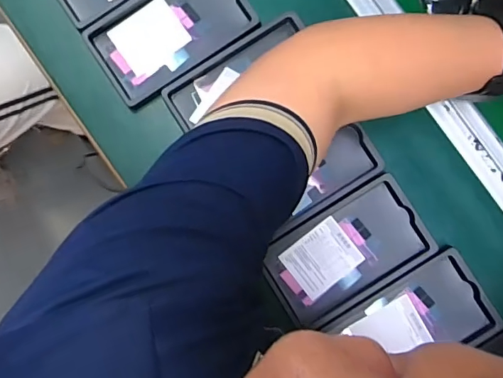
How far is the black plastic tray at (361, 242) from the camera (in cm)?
47.7
